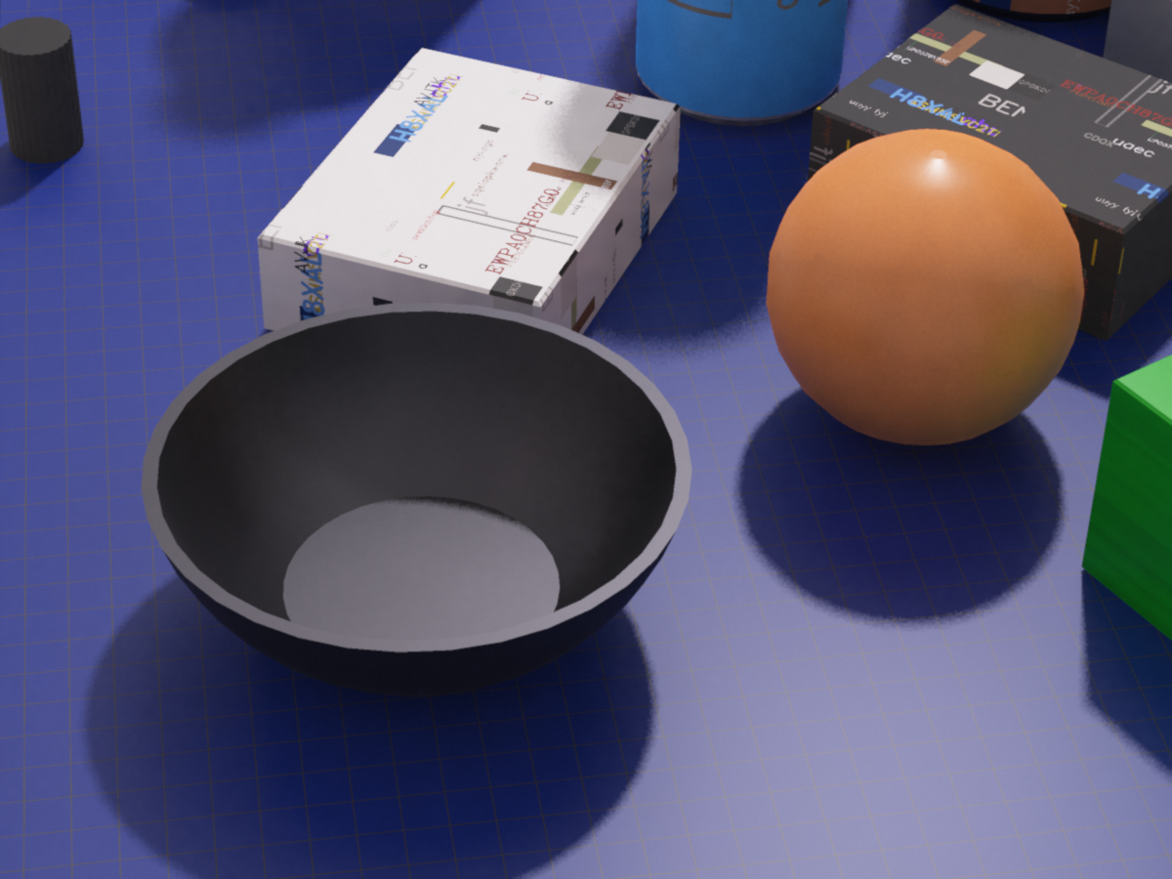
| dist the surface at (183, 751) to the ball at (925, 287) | 17.2 centimetres |
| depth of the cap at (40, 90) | 66.3 centimetres |
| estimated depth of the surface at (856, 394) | 56.5 centimetres |
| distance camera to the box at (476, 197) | 62.0 centimetres |
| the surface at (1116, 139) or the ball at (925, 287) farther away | the surface at (1116, 139) |
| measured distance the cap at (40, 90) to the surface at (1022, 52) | 23.7 centimetres |
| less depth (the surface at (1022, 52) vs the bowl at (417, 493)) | the bowl at (417, 493) |
